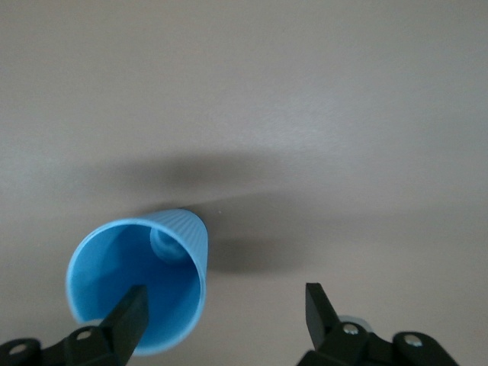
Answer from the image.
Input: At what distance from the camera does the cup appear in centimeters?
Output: 27.6cm.
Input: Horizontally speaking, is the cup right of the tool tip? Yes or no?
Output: No.
